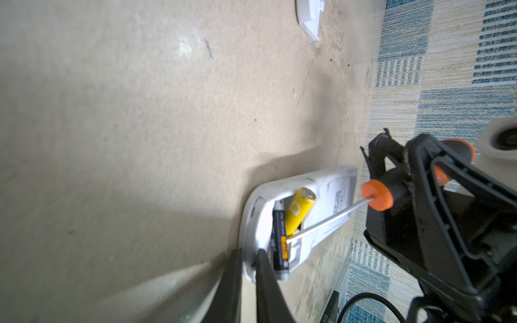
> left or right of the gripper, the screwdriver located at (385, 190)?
right
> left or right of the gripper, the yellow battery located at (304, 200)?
right
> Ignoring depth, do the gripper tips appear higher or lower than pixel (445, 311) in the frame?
higher
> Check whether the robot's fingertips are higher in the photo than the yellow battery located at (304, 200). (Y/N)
N
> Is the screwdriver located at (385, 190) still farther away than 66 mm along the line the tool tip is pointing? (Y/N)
N
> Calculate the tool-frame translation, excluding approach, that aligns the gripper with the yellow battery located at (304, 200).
3.2 cm to the right; 2.2 cm up
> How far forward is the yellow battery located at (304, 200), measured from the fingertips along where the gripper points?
~1.8 cm
